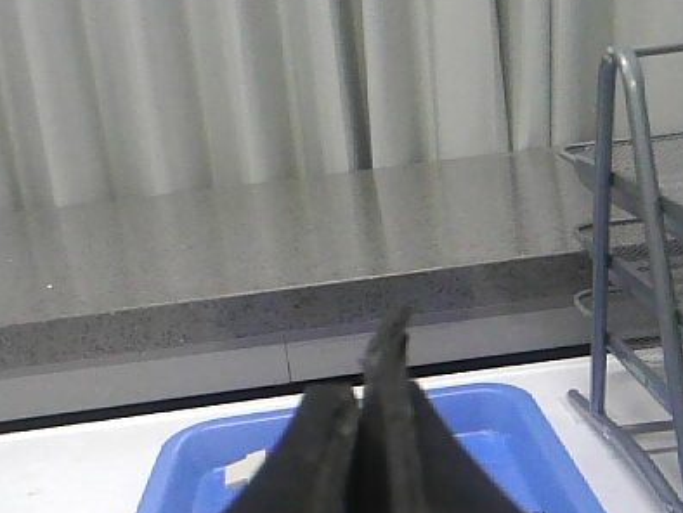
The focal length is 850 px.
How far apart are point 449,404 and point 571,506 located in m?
0.159

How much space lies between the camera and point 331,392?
115 mm

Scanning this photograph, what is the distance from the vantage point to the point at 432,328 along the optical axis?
0.728 m

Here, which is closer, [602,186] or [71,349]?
[602,186]

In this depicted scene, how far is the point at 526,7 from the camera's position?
116.4 centimetres

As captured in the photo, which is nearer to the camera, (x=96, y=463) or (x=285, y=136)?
(x=96, y=463)

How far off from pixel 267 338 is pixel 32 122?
2.171ft

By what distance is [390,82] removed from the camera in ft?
3.918

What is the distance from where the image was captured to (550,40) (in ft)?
3.901

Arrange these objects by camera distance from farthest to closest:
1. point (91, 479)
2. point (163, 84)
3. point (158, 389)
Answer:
point (163, 84) > point (158, 389) > point (91, 479)

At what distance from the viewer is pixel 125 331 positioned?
2.334ft

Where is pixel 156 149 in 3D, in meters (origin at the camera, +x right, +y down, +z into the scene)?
(-0.258, -0.149, 1.192)

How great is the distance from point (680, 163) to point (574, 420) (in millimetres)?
207

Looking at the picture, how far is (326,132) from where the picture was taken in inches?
47.43

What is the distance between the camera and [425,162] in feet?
3.988

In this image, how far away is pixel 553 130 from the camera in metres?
1.225

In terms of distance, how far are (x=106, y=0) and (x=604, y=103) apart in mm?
857

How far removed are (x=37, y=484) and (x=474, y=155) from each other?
0.783m

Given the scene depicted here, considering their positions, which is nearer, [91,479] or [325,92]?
[91,479]

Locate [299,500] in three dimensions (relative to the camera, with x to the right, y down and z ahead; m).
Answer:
(-0.004, 0.025, 0.087)

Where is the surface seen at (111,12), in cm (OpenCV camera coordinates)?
(-31.1, -33.0, 115.8)

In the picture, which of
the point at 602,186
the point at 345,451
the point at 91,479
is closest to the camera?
the point at 345,451

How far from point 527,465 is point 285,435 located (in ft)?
1.543
